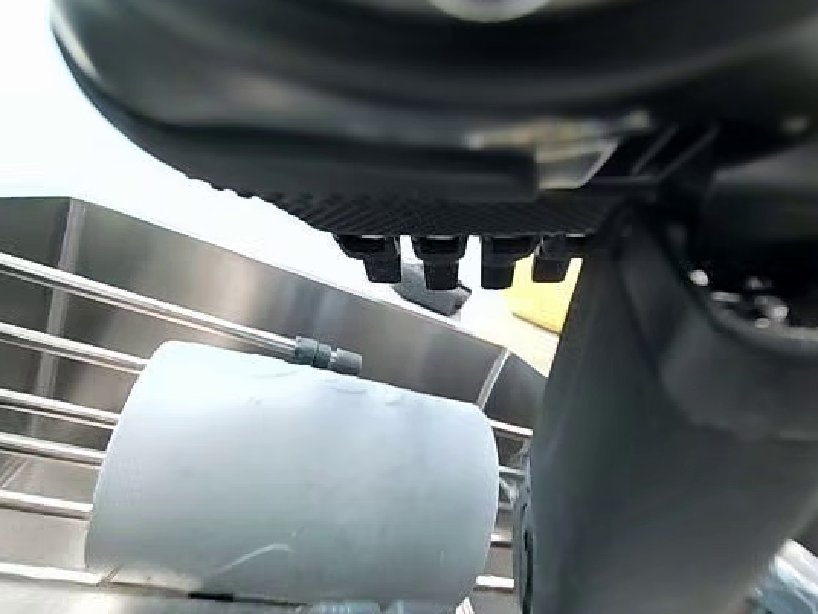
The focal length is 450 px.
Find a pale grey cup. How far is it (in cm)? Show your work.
Location: (299, 480)
Endpoints: (105, 458), (496, 502)
Size in pixels = sqrt((496 - 105)^2 + (502 - 458)^2) = 393 px
Actual size: about 12.3 cm
Depth = focal length * actual size / size in pixels = 450 * 12.3 / 393 = 14.1 cm
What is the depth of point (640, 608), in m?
0.07
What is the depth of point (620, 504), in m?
0.06
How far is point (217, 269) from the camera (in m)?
0.36
